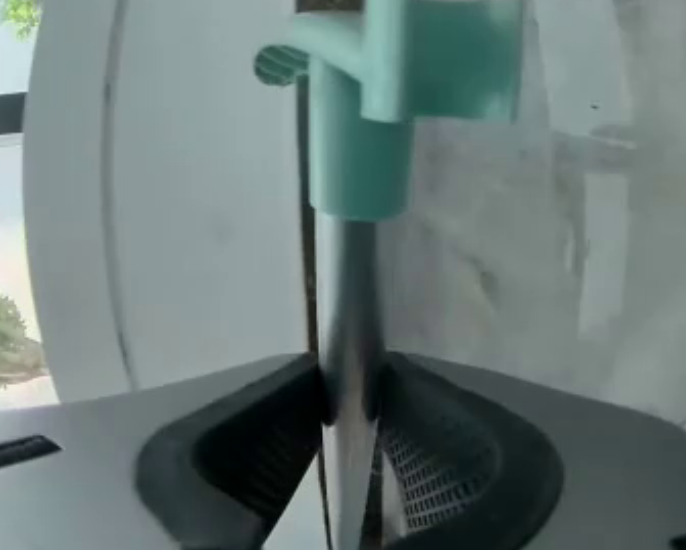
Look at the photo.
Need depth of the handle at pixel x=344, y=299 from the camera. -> 0.086 m
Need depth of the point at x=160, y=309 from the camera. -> 0.327 m
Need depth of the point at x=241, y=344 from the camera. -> 0.337 m
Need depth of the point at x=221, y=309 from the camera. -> 0.328 m
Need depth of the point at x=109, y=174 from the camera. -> 0.289 m
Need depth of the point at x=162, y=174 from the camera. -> 0.292 m
